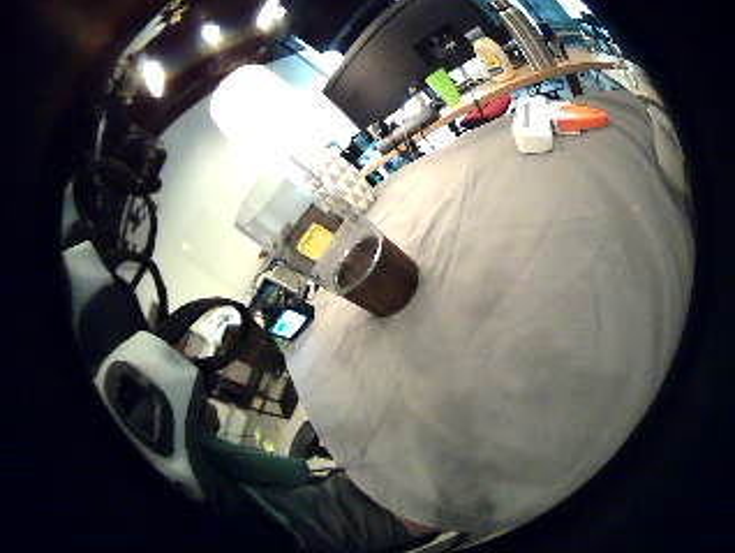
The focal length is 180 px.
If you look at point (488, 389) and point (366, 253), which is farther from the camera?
point (366, 253)

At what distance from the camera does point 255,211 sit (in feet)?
0.579

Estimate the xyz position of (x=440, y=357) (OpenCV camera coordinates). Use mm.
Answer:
(84, 97, 194)

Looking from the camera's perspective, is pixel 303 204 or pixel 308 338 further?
pixel 308 338

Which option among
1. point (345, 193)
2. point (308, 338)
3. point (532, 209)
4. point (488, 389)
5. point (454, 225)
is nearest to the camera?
point (488, 389)

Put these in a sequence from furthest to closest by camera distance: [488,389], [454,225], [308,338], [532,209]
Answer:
[308,338], [454,225], [532,209], [488,389]

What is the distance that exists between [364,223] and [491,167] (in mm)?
343

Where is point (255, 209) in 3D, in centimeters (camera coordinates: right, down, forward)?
(-13.0, -7.4, 17.5)

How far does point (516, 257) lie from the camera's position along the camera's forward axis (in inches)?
7.18

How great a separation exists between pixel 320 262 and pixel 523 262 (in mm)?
255

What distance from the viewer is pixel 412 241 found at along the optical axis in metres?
0.383

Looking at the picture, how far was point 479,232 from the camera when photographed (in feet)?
0.830

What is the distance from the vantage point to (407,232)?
421 mm

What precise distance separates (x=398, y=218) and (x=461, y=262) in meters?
0.299

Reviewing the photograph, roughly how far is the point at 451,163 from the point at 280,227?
556mm

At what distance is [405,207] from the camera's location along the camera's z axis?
0.523m

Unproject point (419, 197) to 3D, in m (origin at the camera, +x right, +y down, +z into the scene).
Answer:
(0.156, -0.233, 0.487)

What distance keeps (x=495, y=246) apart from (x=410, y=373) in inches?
8.18

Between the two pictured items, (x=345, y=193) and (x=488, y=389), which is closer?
(x=488, y=389)

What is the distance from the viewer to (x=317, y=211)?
19.7 cm

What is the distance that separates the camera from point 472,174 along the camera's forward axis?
349 millimetres

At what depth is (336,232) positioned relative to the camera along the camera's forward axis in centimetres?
21.2

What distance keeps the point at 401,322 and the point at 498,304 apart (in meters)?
0.144
